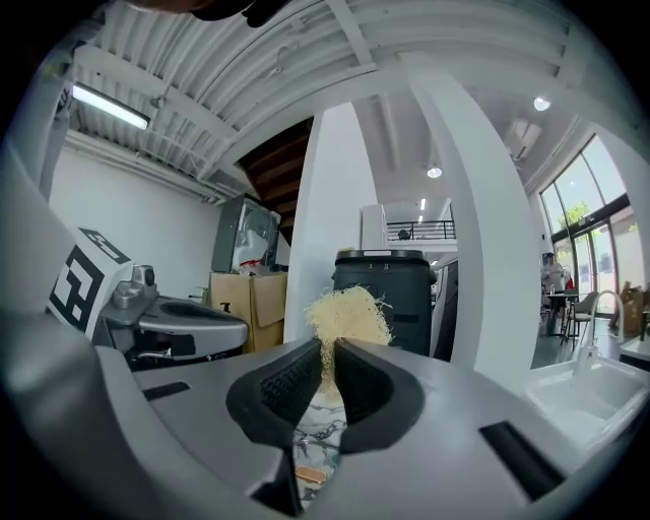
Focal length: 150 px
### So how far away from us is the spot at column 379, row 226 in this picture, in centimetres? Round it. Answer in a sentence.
Seen from the camera, the spot at column 379, row 226 lies at a depth of 202 centimetres.

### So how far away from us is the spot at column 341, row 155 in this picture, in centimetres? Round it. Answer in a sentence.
Seen from the camera, the spot at column 341, row 155 lies at a depth of 157 centimetres.

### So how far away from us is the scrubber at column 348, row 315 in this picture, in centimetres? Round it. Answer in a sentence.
Seen from the camera, the scrubber at column 348, row 315 lies at a depth of 13 centimetres.

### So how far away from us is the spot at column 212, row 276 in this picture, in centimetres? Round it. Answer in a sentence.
Seen from the camera, the spot at column 212, row 276 lies at a depth of 99 centimetres.

